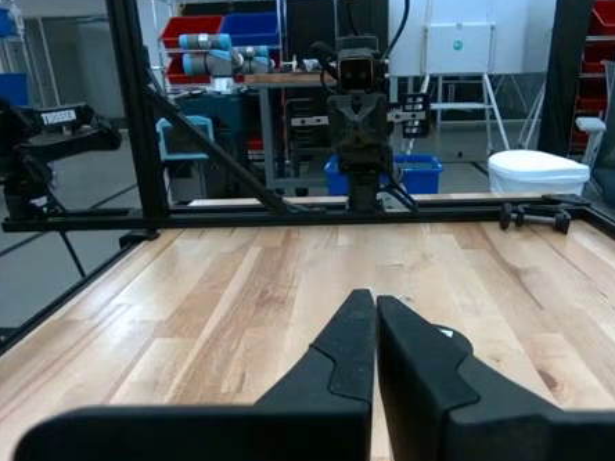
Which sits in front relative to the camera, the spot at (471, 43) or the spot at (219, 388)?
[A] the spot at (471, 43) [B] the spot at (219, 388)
[B]
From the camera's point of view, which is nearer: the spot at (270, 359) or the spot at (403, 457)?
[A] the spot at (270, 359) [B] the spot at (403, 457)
[B]
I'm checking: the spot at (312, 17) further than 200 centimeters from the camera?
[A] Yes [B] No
[A]
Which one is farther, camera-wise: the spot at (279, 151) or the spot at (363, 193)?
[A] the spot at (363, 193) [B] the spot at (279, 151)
[B]
